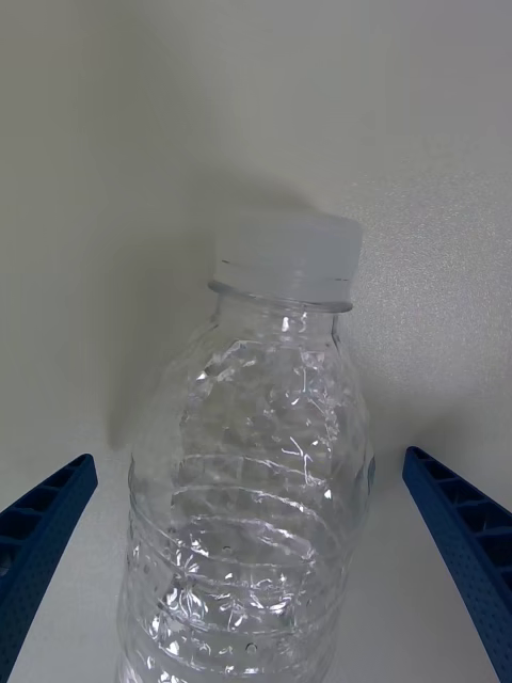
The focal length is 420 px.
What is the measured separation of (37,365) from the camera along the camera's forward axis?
0.461ft

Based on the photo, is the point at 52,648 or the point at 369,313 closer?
the point at 369,313

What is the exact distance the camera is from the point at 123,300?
0.132 meters

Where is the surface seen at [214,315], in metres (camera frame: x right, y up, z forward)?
(-0.012, 0.009, 0.128)

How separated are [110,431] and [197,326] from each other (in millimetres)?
49

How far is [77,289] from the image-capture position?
133mm

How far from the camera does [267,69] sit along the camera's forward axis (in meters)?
0.113

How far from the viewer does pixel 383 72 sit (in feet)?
0.365

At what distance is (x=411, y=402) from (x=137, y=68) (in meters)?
0.126

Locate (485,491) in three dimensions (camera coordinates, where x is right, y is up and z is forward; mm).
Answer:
(74, -47, 134)

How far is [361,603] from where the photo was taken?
150 millimetres

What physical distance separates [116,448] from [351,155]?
0.393ft

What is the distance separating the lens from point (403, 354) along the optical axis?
0.127 metres

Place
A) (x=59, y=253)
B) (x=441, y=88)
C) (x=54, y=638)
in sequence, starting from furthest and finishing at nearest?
(x=54, y=638) > (x=59, y=253) > (x=441, y=88)

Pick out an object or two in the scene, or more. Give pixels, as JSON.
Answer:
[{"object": "clear crinkled PET bottle", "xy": [256, 480]}]

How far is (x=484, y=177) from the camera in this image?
11.4 centimetres

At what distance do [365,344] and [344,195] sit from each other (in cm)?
4.4

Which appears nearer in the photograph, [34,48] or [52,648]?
[34,48]
